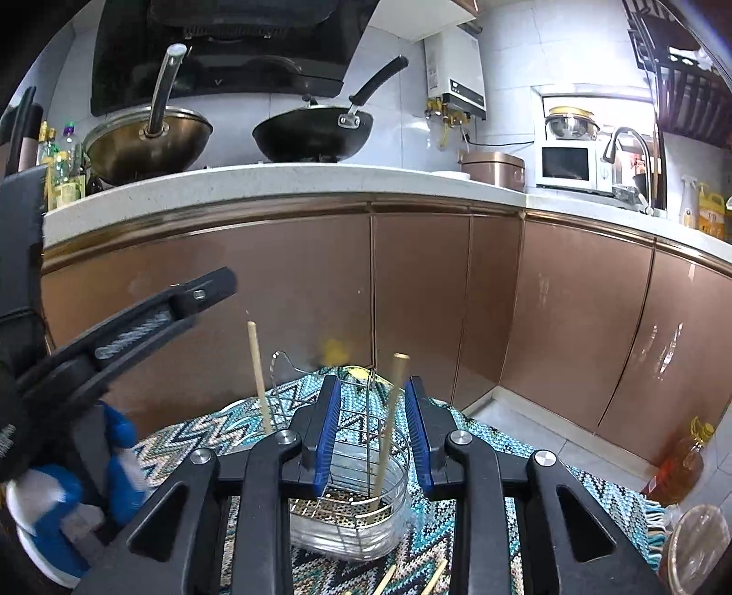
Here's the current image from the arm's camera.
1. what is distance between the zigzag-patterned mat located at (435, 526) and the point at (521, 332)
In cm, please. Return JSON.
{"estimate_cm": 82.2}
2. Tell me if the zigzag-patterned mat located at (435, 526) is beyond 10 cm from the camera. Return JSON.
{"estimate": true}
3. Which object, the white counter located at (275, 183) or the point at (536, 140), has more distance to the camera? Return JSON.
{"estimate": "point at (536, 140)"}
